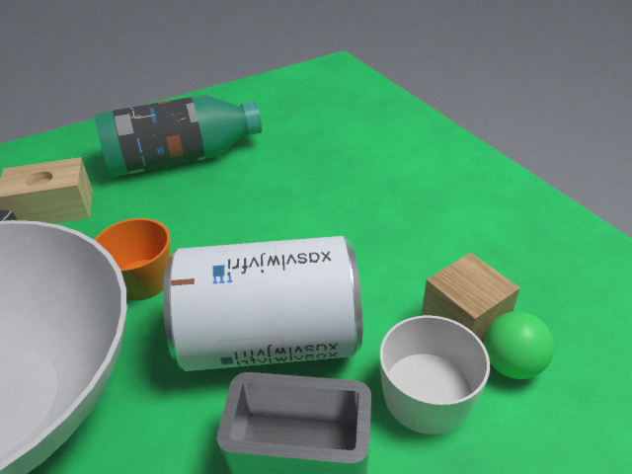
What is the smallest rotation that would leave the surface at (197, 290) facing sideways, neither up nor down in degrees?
62

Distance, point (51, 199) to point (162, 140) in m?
0.102

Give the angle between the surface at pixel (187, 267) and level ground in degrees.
3

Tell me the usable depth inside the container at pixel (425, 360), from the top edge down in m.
0.031

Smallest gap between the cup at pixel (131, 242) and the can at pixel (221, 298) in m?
0.020

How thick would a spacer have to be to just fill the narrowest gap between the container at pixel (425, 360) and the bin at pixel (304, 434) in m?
0.013

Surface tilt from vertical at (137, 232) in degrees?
11

